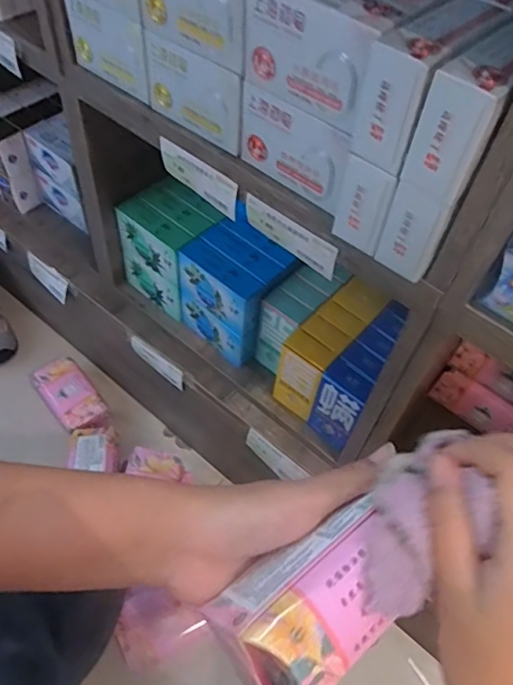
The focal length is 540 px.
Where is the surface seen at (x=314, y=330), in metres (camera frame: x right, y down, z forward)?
(0.062, -0.013, 0.578)

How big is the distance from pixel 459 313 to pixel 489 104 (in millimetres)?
145

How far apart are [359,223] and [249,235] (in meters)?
0.279

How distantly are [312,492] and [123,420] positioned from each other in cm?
66.4

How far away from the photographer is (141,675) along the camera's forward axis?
2.097ft

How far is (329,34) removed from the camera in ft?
1.006

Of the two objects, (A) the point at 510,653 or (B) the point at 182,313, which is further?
(B) the point at 182,313

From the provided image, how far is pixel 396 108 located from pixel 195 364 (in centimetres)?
45.6

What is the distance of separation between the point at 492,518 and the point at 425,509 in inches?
1.15

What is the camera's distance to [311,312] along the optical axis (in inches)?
23.23

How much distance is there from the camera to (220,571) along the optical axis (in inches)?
10.60

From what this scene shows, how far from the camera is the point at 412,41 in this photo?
0.921ft

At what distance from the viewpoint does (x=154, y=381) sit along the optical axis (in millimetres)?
886

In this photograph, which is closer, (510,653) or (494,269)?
(510,653)

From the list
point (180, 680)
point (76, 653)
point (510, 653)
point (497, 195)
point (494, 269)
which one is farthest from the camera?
point (180, 680)

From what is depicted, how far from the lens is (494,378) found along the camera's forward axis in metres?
0.575

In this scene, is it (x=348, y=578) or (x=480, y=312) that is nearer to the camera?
(x=348, y=578)

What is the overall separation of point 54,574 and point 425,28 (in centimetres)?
33.5

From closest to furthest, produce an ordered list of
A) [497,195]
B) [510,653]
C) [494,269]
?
[510,653] < [497,195] < [494,269]

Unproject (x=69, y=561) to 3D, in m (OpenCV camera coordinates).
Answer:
(-0.086, 0.100, 0.248)

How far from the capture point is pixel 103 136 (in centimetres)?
54.8

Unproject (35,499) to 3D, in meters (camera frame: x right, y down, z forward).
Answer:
(-0.102, 0.072, 0.250)

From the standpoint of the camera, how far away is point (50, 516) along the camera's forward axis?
0.247 metres
